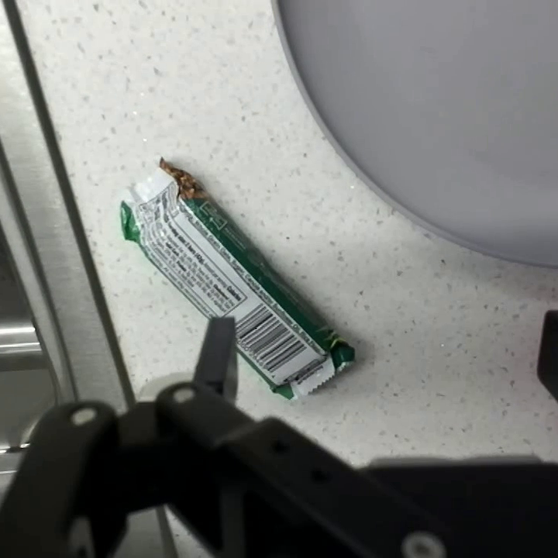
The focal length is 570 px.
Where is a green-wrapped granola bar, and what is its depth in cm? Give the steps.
Pixel: (196, 246)
Edge pixels: (137, 184), (326, 380)
Size in the image = sqrt((326 - 137)^2 + (380 - 184)^2) = 272 px
Actual size ≈ 13.5 cm
Distance from the camera = focal length * actual size / size in the image = 570 * 13.5 / 272 = 28.3 cm
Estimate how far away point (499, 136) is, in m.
0.240
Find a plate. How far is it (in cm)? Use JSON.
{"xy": [551, 122], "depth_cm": 23.5}
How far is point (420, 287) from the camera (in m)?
0.276
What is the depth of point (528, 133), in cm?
23.8
